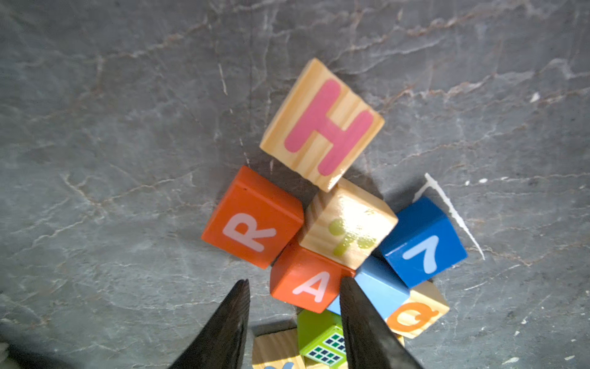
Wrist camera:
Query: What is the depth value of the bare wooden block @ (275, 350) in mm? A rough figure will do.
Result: 122 mm
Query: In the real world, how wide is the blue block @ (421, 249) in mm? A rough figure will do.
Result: 29 mm
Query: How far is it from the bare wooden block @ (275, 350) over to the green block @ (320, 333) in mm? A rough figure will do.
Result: 37 mm
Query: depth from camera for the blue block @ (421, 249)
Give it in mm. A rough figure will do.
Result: 89 mm
